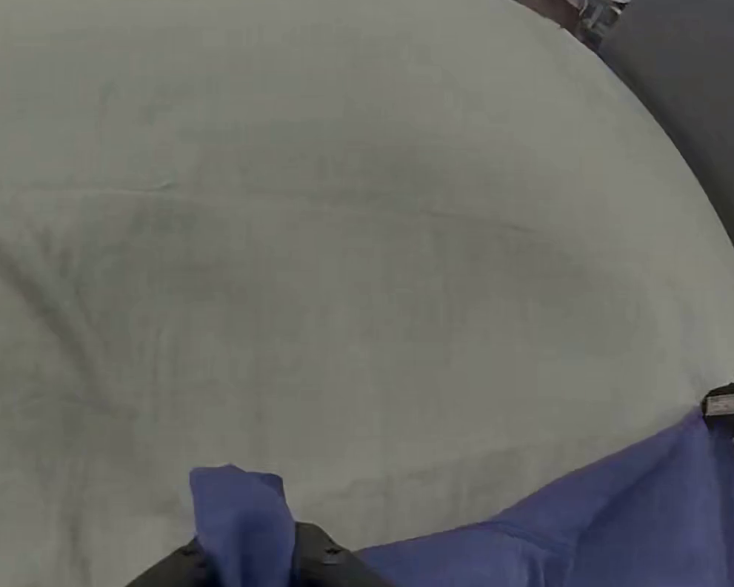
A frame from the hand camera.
(1) If you measured straight from point column 91, row 99 to point column 172, row 115 with a ruler, what would you get (meters)? Return JSON.
Solution: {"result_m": 0.055}
(2) If you measured straight from point column 86, row 48 to point column 457, row 89 with a ruler, what would you get (meters)? Return JSON.
Solution: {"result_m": 0.319}
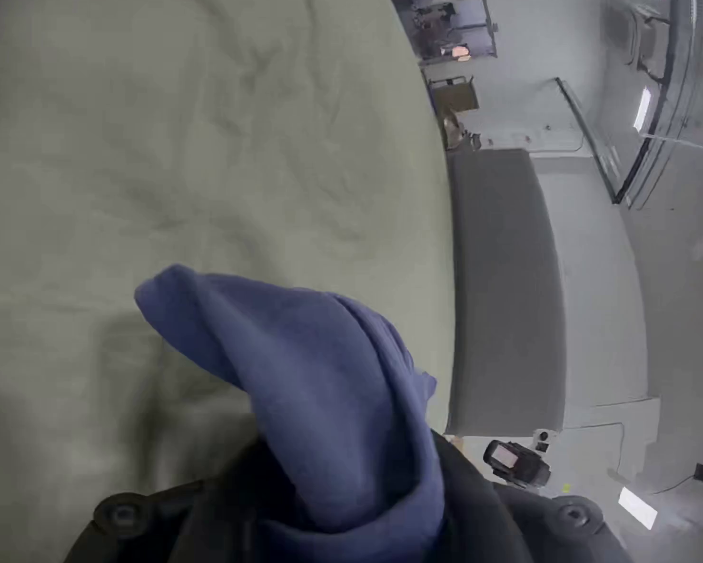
(3) If you measured straight from point column 553, row 271 to point column 512, row 337 with a ruler, what would you get (meters)? Return JSON.
Solution: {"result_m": 0.354}
(4) If you measured straight from point column 468, row 122 to point column 534, row 270 with a ruler, what would you get (meters)? Return JSON.
Solution: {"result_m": 7.809}
